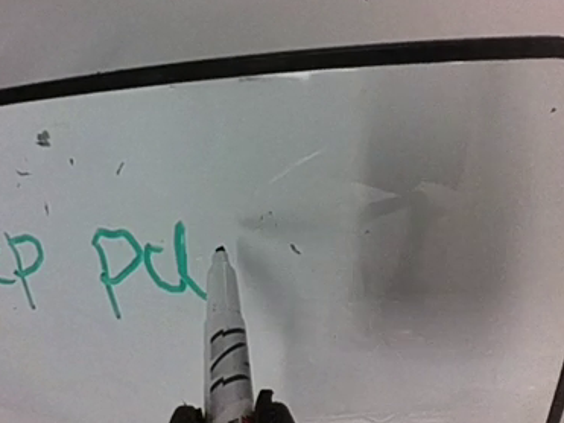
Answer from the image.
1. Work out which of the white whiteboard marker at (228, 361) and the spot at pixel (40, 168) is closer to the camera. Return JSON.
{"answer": "white whiteboard marker at (228, 361)"}
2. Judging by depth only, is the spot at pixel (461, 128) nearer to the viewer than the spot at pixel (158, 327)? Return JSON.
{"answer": true}
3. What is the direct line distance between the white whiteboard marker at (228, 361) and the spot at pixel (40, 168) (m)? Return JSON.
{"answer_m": 0.105}
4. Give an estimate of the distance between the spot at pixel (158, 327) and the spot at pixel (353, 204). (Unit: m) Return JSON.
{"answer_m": 0.088}
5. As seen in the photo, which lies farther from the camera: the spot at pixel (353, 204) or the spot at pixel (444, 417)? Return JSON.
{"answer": "spot at pixel (444, 417)"}
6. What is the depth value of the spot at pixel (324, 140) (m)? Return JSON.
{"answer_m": 0.144}
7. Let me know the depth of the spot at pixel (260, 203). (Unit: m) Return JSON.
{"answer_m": 0.157}
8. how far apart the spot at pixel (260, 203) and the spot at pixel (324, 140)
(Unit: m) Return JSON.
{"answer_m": 0.028}
